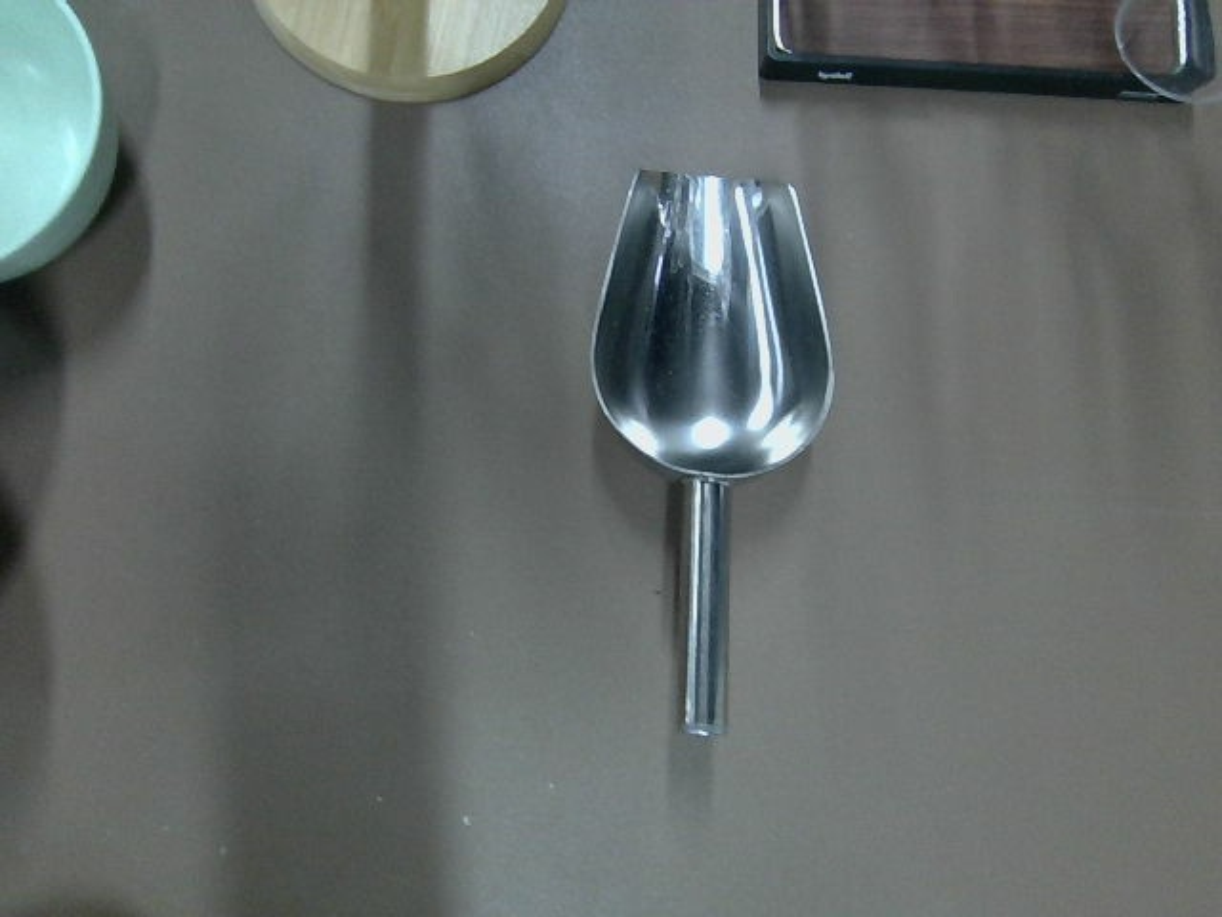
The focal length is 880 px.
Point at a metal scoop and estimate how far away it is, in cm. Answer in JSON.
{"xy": [711, 333], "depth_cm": 36.9}
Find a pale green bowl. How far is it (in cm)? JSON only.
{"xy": [58, 128], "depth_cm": 37.4}
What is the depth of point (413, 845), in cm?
36.0
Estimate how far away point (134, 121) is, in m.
0.387
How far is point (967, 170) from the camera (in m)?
0.412
